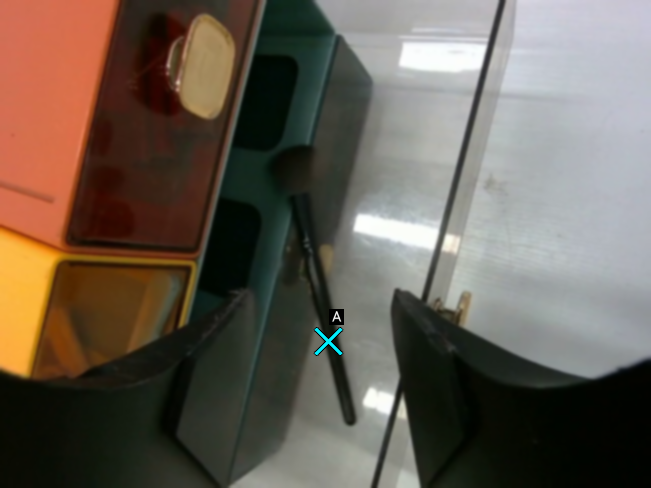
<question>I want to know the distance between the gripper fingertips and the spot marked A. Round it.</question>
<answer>About 8in straight-line.</answer>
